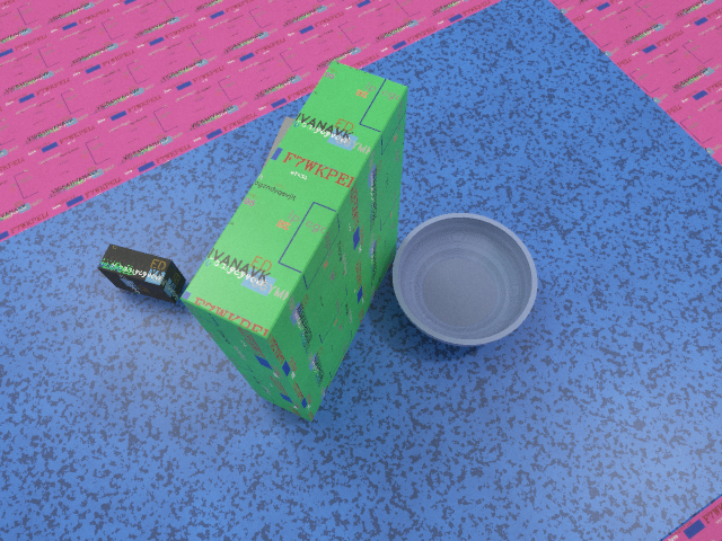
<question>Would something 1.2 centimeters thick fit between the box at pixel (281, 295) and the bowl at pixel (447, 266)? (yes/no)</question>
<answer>no</answer>
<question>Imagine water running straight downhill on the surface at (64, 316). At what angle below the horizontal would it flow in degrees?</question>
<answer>0°</answer>
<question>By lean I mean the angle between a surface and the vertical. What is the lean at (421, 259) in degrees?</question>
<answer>46°</answer>
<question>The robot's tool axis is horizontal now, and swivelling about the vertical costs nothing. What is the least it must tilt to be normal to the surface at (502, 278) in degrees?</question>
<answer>50°</answer>
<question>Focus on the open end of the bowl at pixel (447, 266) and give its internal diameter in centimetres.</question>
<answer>11.0 centimeters</answer>
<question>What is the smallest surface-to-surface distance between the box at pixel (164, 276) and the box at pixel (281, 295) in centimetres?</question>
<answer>10.9 centimeters</answer>
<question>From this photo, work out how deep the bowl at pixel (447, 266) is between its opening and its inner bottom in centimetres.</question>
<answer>3.4 centimeters</answer>
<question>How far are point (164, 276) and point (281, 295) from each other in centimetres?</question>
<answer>23.8 centimeters</answer>
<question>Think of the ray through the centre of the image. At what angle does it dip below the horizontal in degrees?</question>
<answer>66°</answer>
